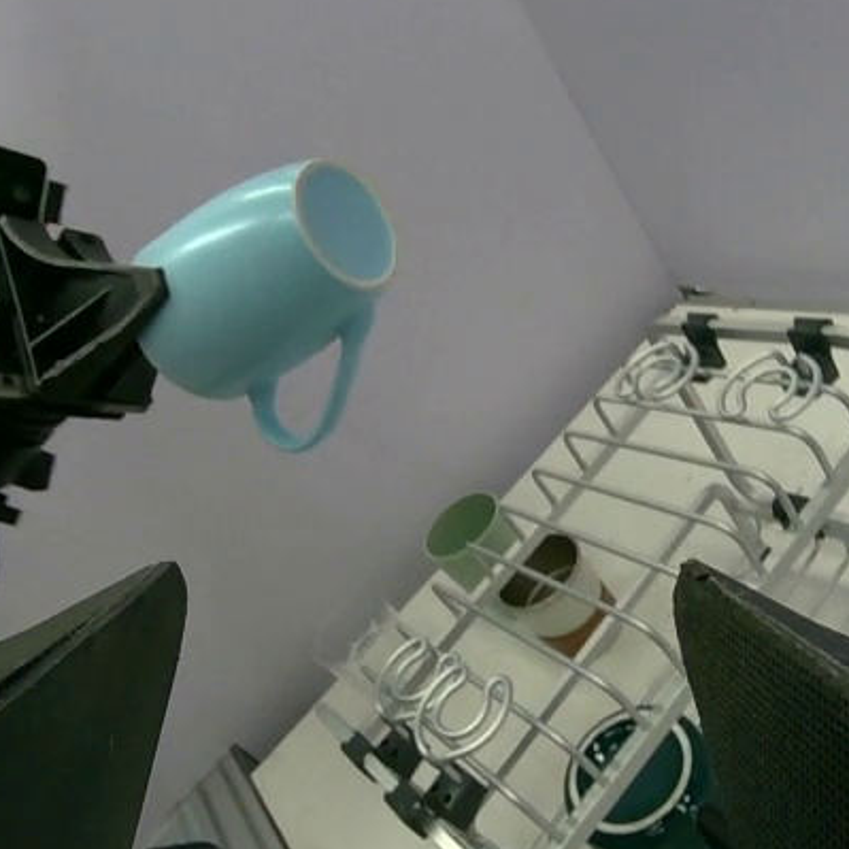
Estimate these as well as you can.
If this image were displayed mirrored, would the cup show up on the right or left half? Answer: left
If the picture were rotated 90 degrees to the left, would the cup sit above or below the blue mug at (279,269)? Answer: above
Reading the image line by line, starting at the top like a page of text, which of the blue mug or the cup comes later? Answer: the cup
If a banner gradually covered the image from the top down, which of the cup or the blue mug would be hidden first? Answer: the blue mug
Would packing the blue mug away shrink the tally of items right of the gripper in the camera's view? Answer: no
